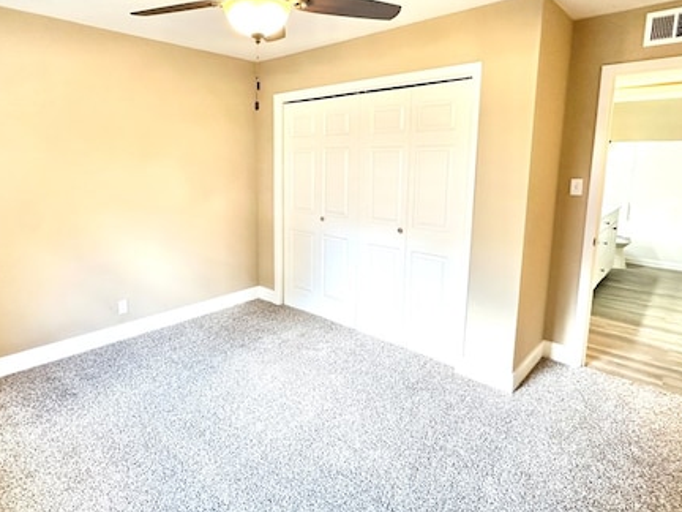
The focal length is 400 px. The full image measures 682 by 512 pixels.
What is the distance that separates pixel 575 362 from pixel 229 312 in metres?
2.91

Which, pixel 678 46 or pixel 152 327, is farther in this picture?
pixel 152 327

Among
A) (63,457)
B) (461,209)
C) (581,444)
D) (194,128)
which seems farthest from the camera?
(194,128)

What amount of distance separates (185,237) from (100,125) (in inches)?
47.3

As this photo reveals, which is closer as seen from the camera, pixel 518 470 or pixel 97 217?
pixel 518 470

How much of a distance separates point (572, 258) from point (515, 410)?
1.21 meters

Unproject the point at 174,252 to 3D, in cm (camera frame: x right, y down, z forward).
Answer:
(-153, -5, 354)

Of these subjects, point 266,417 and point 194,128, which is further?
point 194,128

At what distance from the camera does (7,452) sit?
2012mm

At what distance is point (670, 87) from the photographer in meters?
3.66

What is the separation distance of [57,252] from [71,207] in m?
0.34

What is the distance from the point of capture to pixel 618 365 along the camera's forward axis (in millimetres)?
3328

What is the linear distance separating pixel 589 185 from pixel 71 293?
12.7 feet

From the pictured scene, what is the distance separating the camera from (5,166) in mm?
2446

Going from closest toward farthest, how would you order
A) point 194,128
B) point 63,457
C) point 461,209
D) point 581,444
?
1. point 63,457
2. point 581,444
3. point 461,209
4. point 194,128

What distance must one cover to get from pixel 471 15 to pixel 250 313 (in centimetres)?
309

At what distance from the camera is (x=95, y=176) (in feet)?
9.50

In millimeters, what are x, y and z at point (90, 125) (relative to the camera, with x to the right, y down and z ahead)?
(-1905, -988, 2790)

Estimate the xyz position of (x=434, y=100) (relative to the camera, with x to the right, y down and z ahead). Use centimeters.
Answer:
(66, -113, 289)

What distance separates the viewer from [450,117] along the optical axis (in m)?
2.85

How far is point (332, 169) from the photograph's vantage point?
3579mm

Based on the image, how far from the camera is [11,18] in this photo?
2.30 meters

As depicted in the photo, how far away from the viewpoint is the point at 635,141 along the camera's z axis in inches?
244
